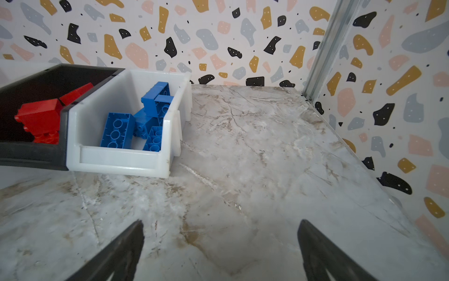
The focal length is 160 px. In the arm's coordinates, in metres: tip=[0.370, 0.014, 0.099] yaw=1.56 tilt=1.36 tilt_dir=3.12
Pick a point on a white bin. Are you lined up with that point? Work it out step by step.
White bin: at (117, 97)
Spot straight below the gripper: (214, 272)
Offset right in the image ≈ -0.163 m
Offset up in the image ≈ 0.197 m
Image right, in the arm's axes = (cos(yaw), sin(yaw)) = (cos(1.56), sin(1.56)) = (0.011, 1.000)
Image up, in the arm's axes = (-sin(yaw), cos(yaw)) = (-1.000, 0.011)
Move = offset right · image right + offset up · image up = -0.163 · (0.011, 1.000) + 0.197 · (-1.000, 0.011) = (-0.199, -0.161) m
Goal = tip + move = (0.370, 0.014) + (-0.199, -0.161) = (0.171, -0.147) m
Length of the move = √((-0.199)² + (-0.161)²) = 0.256 m
Lined up (within 0.02 m)? 0.256 ≥ 0.02, so no
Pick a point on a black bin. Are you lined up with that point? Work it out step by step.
Black bin: at (47, 85)
Spot straight below the gripper: (214, 272)
Offset right in the image ≈ -0.284 m
Offset up in the image ≈ 0.216 m
Image right, in the arm's axes = (cos(yaw), sin(yaw)) = (cos(1.56), sin(1.56)) = (0.011, 1.000)
Image up, in the arm's axes = (-sin(yaw), cos(yaw)) = (-1.000, 0.011)
Move = offset right · image right + offset up · image up = -0.284 · (0.011, 1.000) + 0.216 · (-1.000, 0.011) = (-0.219, -0.282) m
Goal = tip + move = (0.370, 0.014) + (-0.219, -0.282) = (0.151, -0.268) m
Length of the move = √((-0.219)² + (-0.282)²) = 0.357 m
Lined up (within 0.02 m)? 0.357 ≥ 0.02, so no
